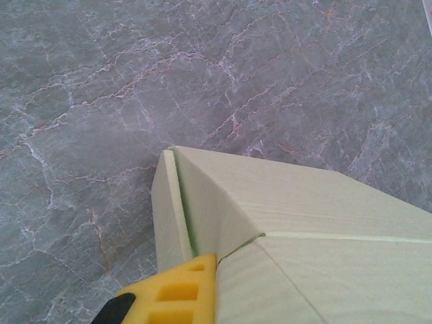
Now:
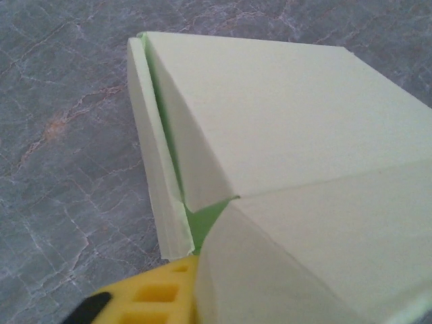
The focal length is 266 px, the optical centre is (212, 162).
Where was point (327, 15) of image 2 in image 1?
[269, 65]
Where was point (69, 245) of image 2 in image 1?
out of view
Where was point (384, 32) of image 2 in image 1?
[318, 89]
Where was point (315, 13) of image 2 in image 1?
[258, 60]
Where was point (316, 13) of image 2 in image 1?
[259, 60]
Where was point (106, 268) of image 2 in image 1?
out of view
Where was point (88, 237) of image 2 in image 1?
out of view
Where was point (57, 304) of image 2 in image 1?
out of view
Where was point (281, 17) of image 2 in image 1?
[221, 63]
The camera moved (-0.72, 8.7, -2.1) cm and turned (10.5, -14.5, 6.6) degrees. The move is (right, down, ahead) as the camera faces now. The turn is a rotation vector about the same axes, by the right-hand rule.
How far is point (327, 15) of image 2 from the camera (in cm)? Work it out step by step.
Same point in image 1: (269, 65)
Lens distortion: small
Corrected for the turn = (269, 65) rotated by (-10.5, 14.5, -6.6) degrees = (330, 102)
Disparity in y = 102 - 15 = 87 px
Pixels from centre = 102 - 162 = -60 px
Depth = (focal length · move down - pixels from centre · move ahead) / disparity = (266 · 8.7 - (-60) · (-2.1)) / 87 = (2314.2 - 126) / 87 = 2188.2 / 87 = 25.2 cm
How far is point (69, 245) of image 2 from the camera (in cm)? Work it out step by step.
Same point in image 1: out of view, so can't triangulate
Depth by eye ≈ 15.1 cm
